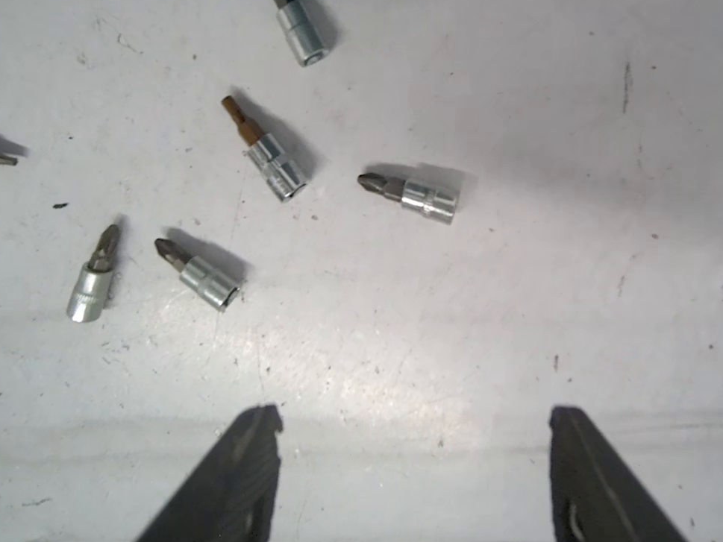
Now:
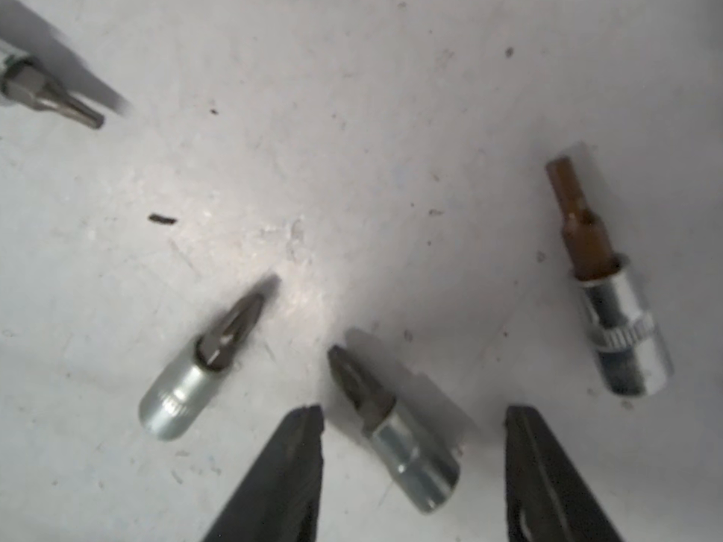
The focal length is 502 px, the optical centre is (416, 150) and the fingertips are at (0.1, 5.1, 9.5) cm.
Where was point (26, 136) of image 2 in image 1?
out of view
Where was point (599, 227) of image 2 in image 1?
[251, 122]
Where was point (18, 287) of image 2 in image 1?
out of view
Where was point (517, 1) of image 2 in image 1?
[189, 32]
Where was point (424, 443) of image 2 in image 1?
[213, 274]
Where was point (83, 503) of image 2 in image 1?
[61, 402]
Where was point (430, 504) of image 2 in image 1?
[221, 305]
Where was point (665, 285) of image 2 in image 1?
[307, 143]
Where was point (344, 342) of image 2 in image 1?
[165, 236]
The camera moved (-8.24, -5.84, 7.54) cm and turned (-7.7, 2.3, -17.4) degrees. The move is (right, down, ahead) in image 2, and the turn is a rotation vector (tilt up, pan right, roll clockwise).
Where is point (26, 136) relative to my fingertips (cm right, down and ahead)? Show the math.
Match in image 1: out of view, so can't triangulate
Depth by eye ≈ 10.0 cm
Right of the camera = (x − centre x) × depth / focal length = (26 − 416) × 10.0 / 502 = -7.8 cm
Down from the camera = (y − centre y) × depth / focal length = (136 − 150) × 10.0 / 502 = -0.3 cm
Offset = (right, down, depth) − fingertips = (-7.8, -0.3, 10.0) − (0.1, 5.1, 9.5) = (-7.9, -5.4, 0.5) cm
Is that point where the fingertips would close? no
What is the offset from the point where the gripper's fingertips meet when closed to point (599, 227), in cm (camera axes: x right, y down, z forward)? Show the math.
Match in image 1: (251, 122)
Lens distortion: small
With the camera's turn undone = (251, 122) rotated by (7.7, -2.3, 17.4) degrees = (251, 0)
Shift in x = 251 − 599 = -348 px
Pixels from centre = 251 − 416 = -165 px
Depth = (focal length × move right − pixels from centre × move ahead) / shift = (502 × (-8.24) − (-165) × 7.54) / (-348) = (-4136.48 − (-1244.1)) / (-348) = -2892.38 / (-348) = 8.3 cm
Right of the camera = (x − centre x) × depth / focal length = (599 − 416) × 8.3 / 502 = 3.0 cm
Down from the camera = (y − centre y) × depth / focal length = (227 − 150) × 8.3 / 502 = 1.3 cm
Offset = (right, down, depth) − fingertips = (3.0, 1.3, 8.3) − (0.1, 5.1, 9.5) = (2.9, -3.8, -1.2) cm
Is that point where the fingertips would close? no
